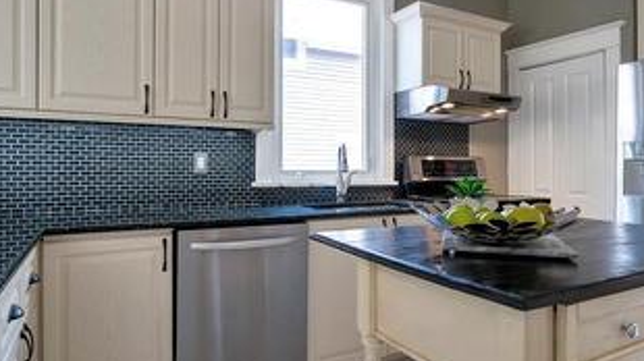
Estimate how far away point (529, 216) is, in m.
1.111
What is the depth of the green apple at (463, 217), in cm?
114.2
